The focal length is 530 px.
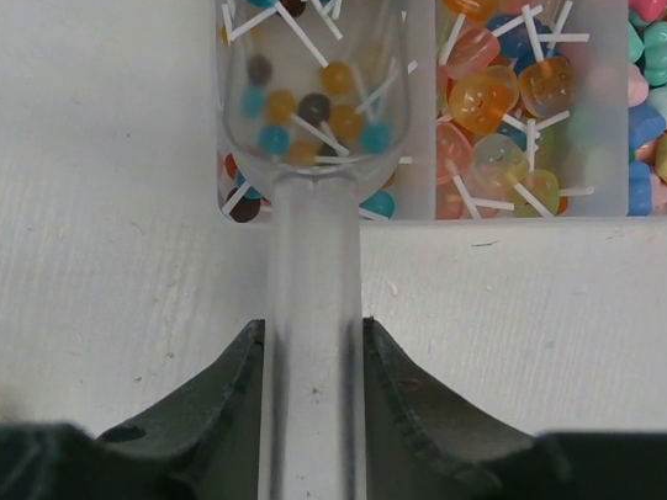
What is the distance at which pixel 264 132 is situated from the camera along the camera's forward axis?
6.28 inches

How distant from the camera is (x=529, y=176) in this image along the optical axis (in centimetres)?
21.4

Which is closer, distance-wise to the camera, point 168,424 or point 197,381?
point 168,424

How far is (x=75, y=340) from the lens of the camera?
0.706 ft

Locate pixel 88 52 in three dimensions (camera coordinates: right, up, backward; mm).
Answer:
(-100, 80, -215)

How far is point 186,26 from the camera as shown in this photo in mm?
221

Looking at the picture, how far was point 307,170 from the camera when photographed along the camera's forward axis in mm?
154

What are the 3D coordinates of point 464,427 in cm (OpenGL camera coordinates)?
(1.8, -2.5, -7.5)

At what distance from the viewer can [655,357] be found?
9.98 inches

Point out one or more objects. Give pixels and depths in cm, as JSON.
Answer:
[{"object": "tray", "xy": [608, 116], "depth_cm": 20.1}]

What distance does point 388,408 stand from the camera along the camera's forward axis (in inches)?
3.37

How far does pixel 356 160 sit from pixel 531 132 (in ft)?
0.304

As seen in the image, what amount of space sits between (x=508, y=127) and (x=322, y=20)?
9.1 centimetres

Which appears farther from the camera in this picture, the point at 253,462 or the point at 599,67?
the point at 599,67

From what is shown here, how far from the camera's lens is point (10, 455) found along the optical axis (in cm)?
3.2

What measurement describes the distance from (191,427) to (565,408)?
0.722 ft

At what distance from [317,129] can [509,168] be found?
0.091 m

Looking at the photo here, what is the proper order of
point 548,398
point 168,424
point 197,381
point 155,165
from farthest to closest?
1. point 548,398
2. point 155,165
3. point 197,381
4. point 168,424
